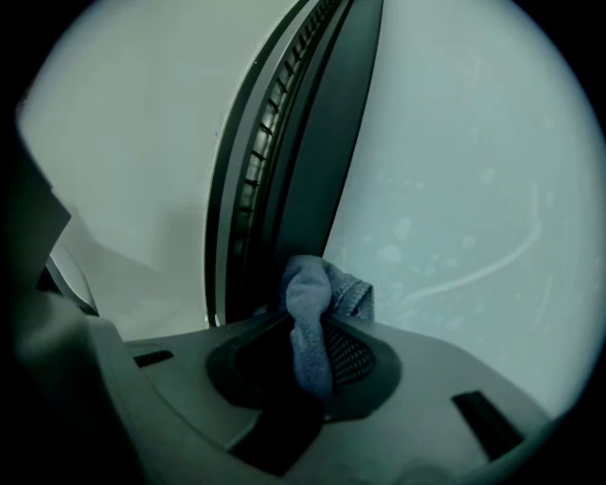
Distance of the cloth @ [304, 293] from the lens?
1) 19 centimetres 2) 10 centimetres
2)

Which one's nearer, the spot at pixel [376, 182] or the spot at pixel [331, 253]?
1) the spot at pixel [376, 182] 2) the spot at pixel [331, 253]
1)

Which is more close to camera, the spot at pixel [317, 304] or the spot at pixel [348, 271]?
1) the spot at pixel [348, 271] 2) the spot at pixel [317, 304]
2)

From the spot at pixel [348, 271], how far is the spot at pixel [317, 304]?
1) 4 centimetres 2) 14 centimetres 3) 8 centimetres
1)

I'd like the distance from the camera to the spot at pixel [296, 284].
1) 7 centimetres 2) 5 centimetres 3) 10 centimetres
3)

